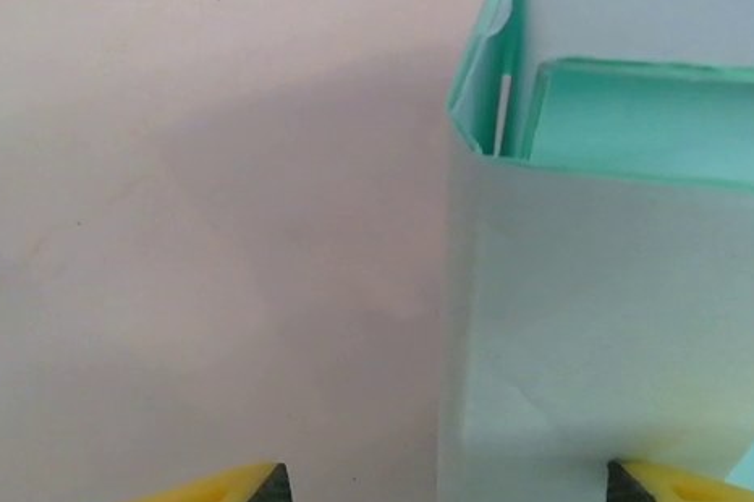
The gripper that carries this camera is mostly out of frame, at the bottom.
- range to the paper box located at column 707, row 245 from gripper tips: 5.3cm
